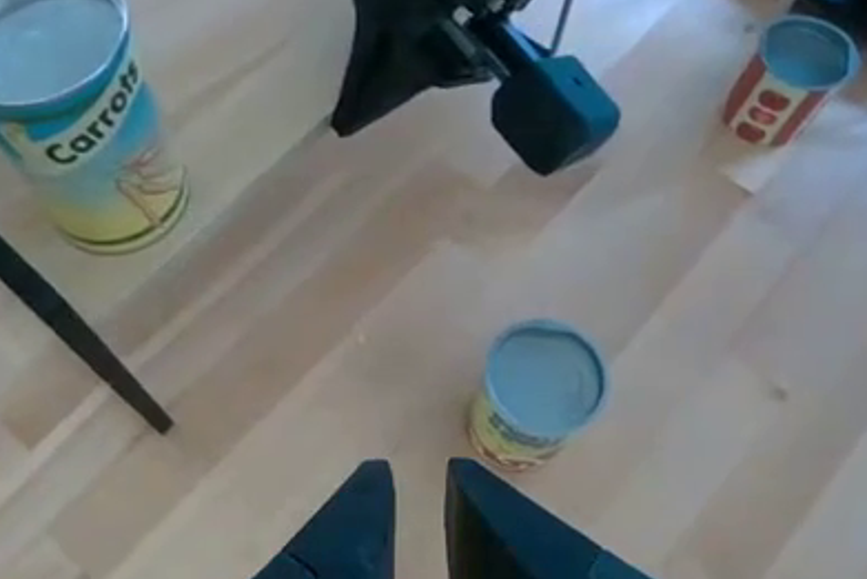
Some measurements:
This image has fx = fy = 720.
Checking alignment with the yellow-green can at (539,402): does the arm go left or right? Right
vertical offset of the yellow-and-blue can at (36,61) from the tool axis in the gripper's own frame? 7.1 centimetres up
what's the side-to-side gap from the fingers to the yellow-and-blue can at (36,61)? 12.0 centimetres to the left
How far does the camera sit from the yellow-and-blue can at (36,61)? Approximately 25.2 centimetres
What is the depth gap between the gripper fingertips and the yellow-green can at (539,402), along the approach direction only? Approximately 24.8 centimetres
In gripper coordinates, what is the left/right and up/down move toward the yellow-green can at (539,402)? 9.0 centimetres to the right and 8.9 centimetres down
